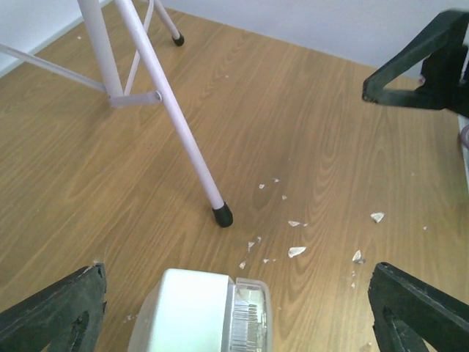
Q: Where does the tripod leg near <223, 216> sit laterally compared with the fingertips?
A: About 1.1 cm left, I think.
Q: how much further forward from fingertips to the tripod leg near <223, 216>
A: 19.5 cm or so.
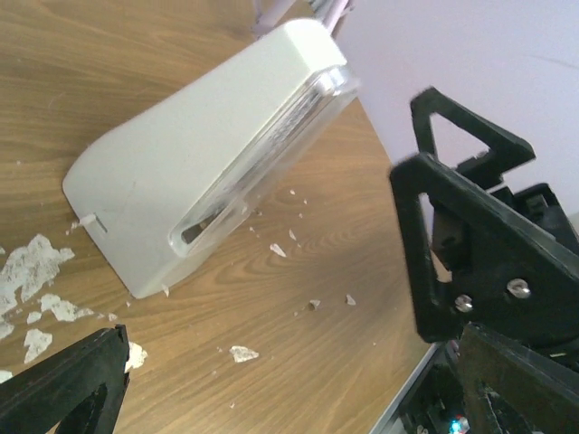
Q: Where does the white metronome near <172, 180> sit laterally compared with the fingertips?
A: About 6.6 cm left, I think.
Q: how much further forward from fingertips to the white metronome
A: 11.9 cm or so.
